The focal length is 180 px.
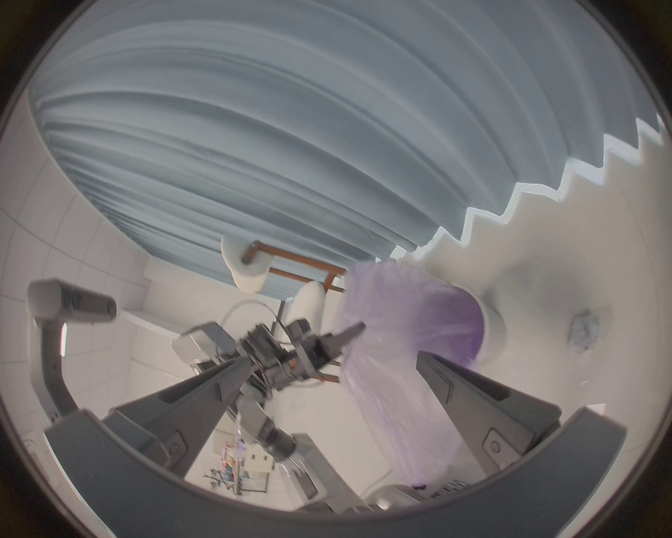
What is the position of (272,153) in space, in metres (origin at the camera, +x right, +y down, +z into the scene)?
(-0.199, -0.373, 0.498)

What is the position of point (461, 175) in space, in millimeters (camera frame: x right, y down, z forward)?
(375, -284, 434)

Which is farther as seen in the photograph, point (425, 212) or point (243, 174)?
point (243, 174)

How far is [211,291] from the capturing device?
2.724 meters

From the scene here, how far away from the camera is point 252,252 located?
0.530 m

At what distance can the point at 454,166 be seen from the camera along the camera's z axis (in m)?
0.410

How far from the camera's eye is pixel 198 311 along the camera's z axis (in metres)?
2.690

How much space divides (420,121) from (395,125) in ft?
0.303

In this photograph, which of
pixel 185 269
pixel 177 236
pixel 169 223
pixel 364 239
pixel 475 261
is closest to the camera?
pixel 475 261

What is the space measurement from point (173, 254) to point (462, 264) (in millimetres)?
3090

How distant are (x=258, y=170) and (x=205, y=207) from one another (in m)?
0.529

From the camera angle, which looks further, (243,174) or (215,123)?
(243,174)

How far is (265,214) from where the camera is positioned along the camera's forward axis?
83.0cm

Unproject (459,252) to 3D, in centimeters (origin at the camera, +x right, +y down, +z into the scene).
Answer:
(49.1, -7.4, 63.0)

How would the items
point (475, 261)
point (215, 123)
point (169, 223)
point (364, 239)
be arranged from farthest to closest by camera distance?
point (169, 223) > point (364, 239) > point (475, 261) > point (215, 123)

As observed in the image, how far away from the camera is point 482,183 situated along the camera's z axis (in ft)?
1.317

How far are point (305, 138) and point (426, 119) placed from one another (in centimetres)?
29.3

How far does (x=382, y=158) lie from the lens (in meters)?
0.459

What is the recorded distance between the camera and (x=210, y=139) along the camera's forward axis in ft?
1.419

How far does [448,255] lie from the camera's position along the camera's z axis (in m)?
0.675

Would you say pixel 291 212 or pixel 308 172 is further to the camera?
pixel 291 212

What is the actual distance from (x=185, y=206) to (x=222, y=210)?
0.931ft

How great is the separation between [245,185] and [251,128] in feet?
0.839
